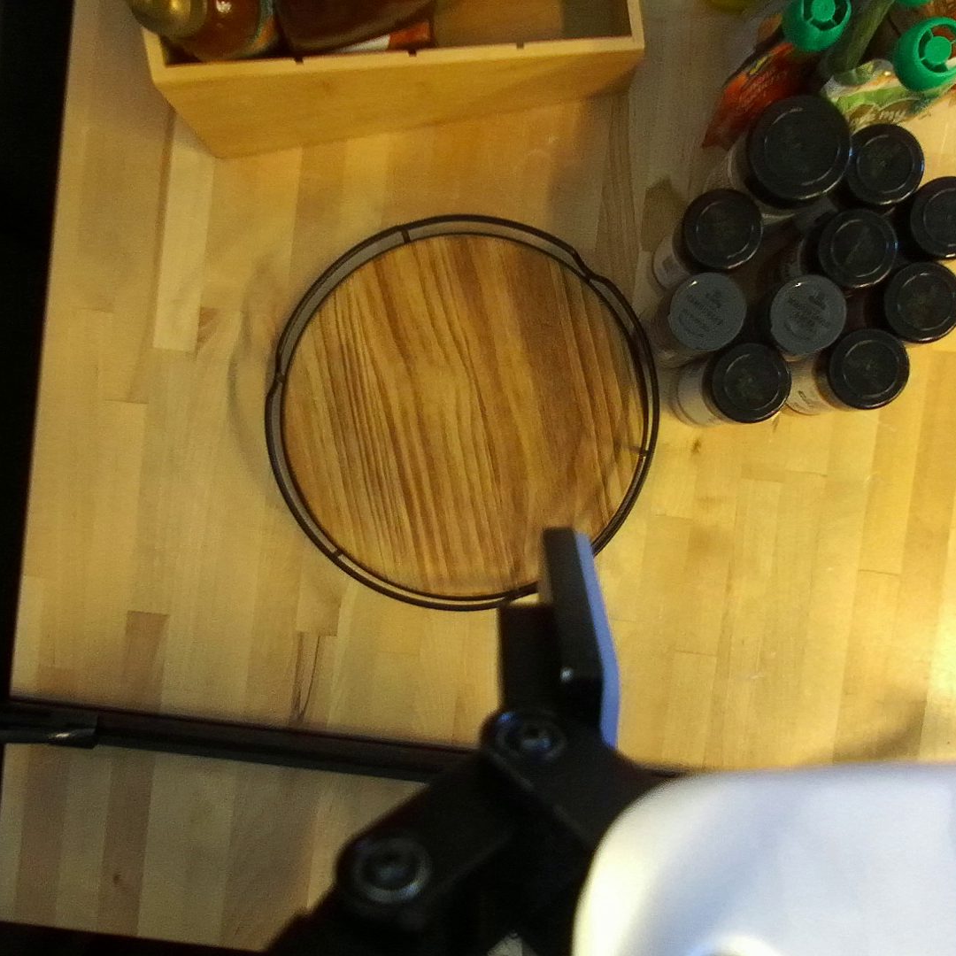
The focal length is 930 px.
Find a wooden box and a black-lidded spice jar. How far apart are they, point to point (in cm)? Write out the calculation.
Wooden box: pixel (528, 54), depth ≈ 51.8 cm
Black-lidded spice jar: pixel (711, 243), depth ≈ 49.6 cm
Difference across the image ≈ 14.7 cm
Depth difference = 51.8 - 49.6 = 2.2 cm
Straight-line distance = √(difference across the image² + depth difference²) = √(14.7² + 2.2²) = 14.9 cm
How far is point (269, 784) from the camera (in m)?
0.627
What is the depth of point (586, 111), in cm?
60.0
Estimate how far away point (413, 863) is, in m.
0.095
